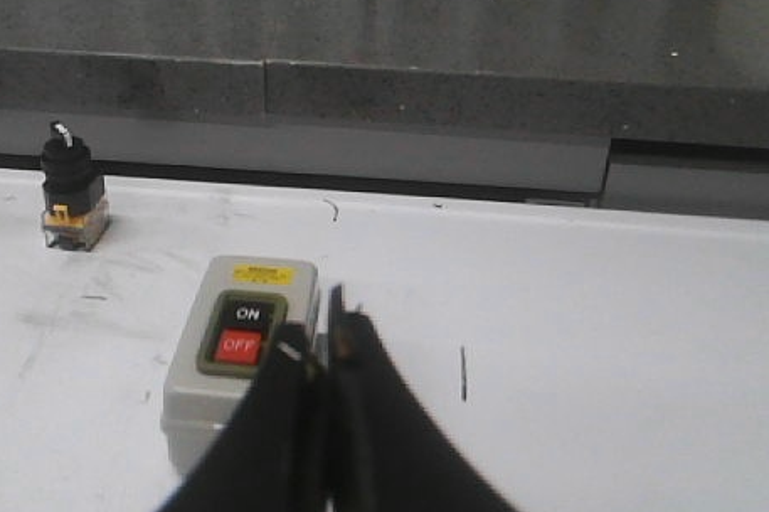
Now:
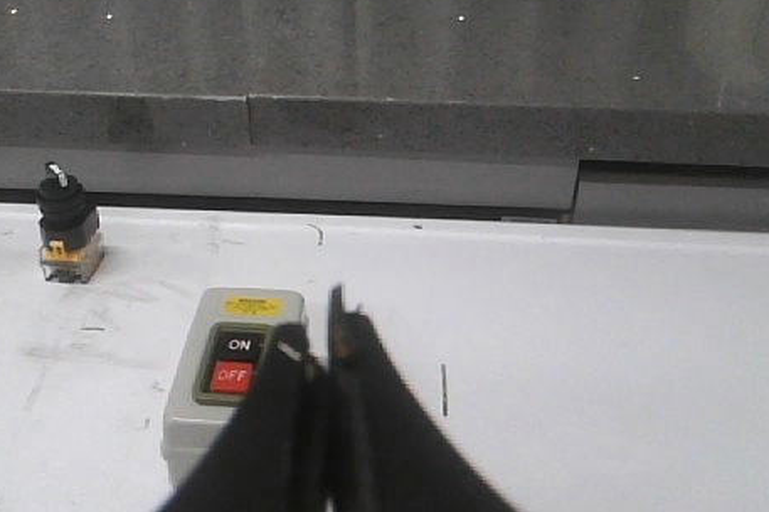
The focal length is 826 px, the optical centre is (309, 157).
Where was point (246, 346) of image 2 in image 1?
[255, 315]
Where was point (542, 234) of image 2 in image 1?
[569, 218]
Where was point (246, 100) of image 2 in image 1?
[262, 65]
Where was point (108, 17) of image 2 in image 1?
out of view
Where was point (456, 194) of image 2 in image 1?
[479, 173]
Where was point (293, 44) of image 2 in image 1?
[313, 14]
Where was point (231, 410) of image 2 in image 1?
[237, 378]
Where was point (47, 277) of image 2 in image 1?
[49, 243]
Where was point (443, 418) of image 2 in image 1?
[460, 405]
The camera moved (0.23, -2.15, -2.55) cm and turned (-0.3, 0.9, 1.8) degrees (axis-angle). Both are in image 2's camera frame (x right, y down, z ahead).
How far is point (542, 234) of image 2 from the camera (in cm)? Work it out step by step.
Same point in image 1: (569, 218)
Lens distortion: small
Without the rotation = (569, 218) rotated by (0.3, -0.9, -1.8) degrees = (556, 205)
Disparity in y = 205 − 234 = -29 px
Pixels from centre = 205 − 157 = 48 px
Depth = (focal length × move down − pixels from centre × move ahead) / disparity = (826 × (-2.15) − 48 × (-2.55)) / (-29) = (-1775.9 − (-122.4)) / (-29) = -1653.5 / (-29) = 57.0 cm
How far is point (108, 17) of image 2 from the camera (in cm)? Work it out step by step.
Same point in image 1: out of view, so can't triangulate
Estimated depth ≈ 68.8 cm
